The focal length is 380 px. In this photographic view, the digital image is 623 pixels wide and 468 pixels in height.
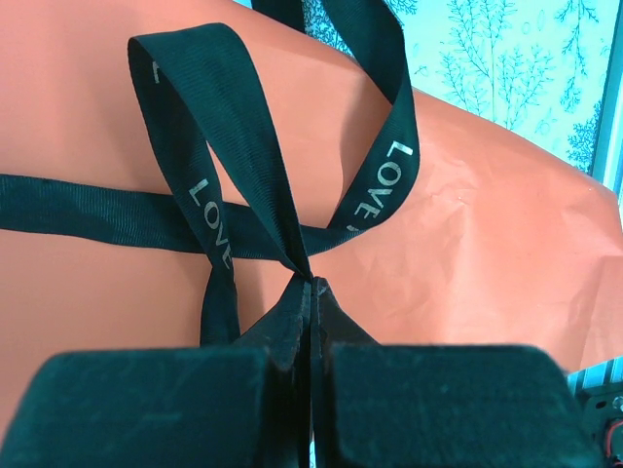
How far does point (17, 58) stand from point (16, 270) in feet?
0.257

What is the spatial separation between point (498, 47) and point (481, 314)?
0.157 meters

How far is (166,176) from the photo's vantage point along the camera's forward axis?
14.1 cm

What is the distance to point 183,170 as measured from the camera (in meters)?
0.142

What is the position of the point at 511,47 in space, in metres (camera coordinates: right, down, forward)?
(0.123, -0.113, 0.227)

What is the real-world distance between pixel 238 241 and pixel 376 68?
3.91 inches

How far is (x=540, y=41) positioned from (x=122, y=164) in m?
0.248

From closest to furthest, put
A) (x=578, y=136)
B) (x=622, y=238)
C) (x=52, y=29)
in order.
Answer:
(x=52, y=29) < (x=622, y=238) < (x=578, y=136)

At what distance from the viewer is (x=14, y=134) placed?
140 millimetres

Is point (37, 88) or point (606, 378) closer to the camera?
point (37, 88)

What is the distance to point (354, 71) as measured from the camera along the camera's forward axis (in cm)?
16.9

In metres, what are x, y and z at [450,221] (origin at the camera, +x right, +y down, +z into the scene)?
(0.070, -0.006, 0.186)

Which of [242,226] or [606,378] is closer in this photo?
[242,226]

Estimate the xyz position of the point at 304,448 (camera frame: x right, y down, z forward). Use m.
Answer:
(-0.001, 0.043, 0.077)

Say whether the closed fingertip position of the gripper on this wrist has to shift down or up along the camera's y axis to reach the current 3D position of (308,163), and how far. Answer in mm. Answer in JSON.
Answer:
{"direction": "up", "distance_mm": 50}

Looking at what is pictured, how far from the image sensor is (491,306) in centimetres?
19.6

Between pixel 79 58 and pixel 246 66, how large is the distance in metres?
0.076

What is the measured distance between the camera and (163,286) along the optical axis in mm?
163

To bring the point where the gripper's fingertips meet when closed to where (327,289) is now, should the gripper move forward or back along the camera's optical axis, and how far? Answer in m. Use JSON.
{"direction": "back", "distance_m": 0.024}

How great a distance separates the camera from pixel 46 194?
0.145 meters

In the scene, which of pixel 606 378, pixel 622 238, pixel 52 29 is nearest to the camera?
pixel 52 29

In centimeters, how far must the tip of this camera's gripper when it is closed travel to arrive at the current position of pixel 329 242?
3.2

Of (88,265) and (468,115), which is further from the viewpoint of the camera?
(468,115)

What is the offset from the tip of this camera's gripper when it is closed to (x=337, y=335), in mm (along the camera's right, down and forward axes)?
(5, 4, -63)

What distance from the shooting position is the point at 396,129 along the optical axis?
0.161 m

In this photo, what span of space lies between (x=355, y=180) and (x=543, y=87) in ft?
0.527

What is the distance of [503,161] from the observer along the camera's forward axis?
0.640 ft
